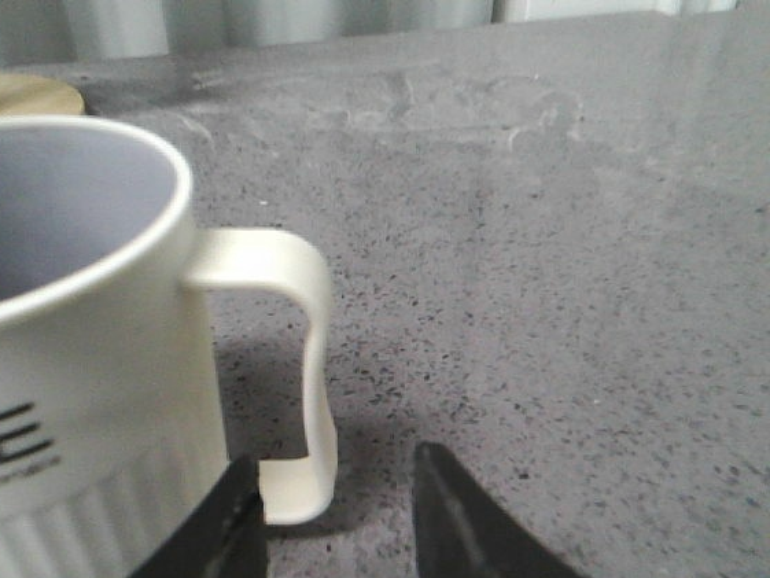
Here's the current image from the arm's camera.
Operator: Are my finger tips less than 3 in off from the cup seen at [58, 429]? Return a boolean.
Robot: True
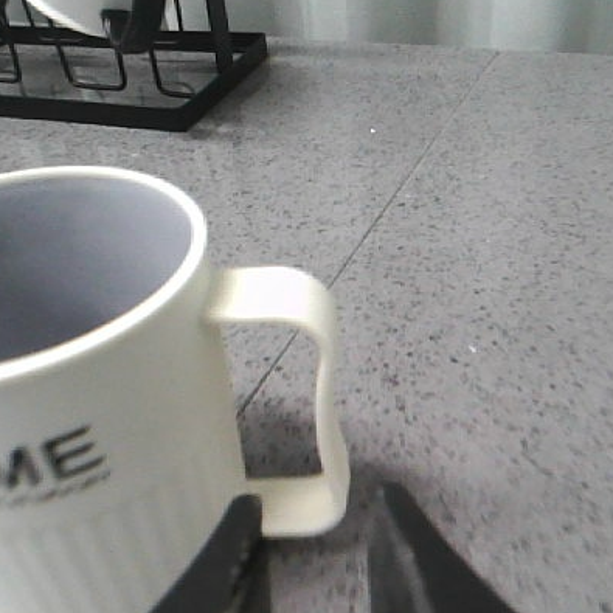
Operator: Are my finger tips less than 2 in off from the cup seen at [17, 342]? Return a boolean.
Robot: False
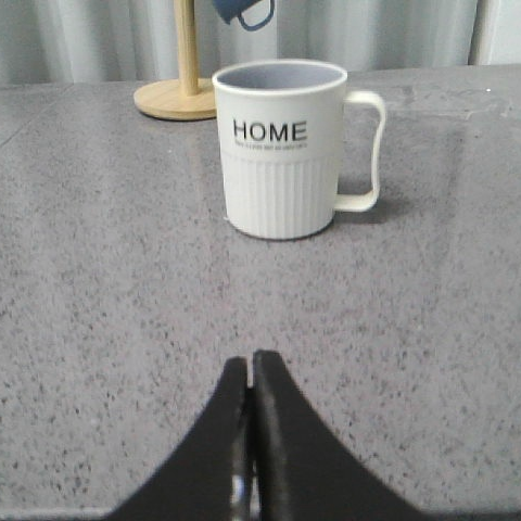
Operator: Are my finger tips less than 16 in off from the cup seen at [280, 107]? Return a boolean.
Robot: True
